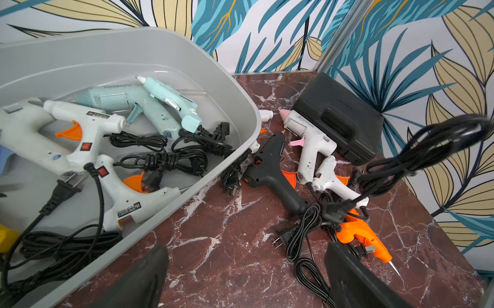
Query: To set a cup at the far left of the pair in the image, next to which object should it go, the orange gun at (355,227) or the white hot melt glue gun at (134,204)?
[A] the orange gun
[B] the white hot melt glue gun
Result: [B] the white hot melt glue gun
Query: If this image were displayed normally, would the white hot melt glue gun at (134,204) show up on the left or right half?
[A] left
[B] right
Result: [A] left
